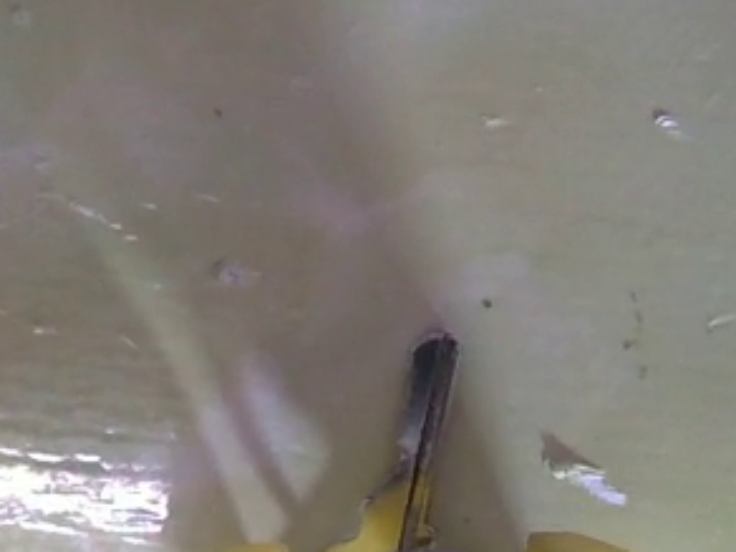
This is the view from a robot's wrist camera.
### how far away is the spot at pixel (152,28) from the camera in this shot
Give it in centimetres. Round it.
9

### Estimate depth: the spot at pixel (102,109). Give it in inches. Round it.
4

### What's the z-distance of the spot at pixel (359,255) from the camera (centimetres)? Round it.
9

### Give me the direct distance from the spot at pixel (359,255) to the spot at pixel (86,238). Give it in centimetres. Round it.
3

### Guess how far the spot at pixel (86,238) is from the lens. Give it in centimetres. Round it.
10

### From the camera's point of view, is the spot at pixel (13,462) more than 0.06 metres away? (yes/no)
Yes.

